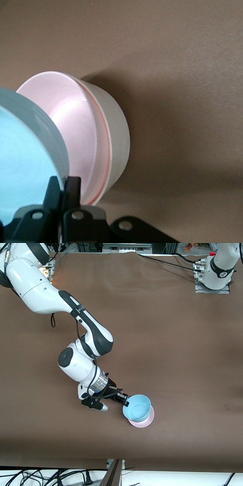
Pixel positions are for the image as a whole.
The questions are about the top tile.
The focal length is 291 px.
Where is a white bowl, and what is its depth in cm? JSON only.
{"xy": [116, 133], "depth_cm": 22.4}
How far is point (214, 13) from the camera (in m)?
0.206
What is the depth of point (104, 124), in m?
0.213
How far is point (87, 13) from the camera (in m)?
0.280
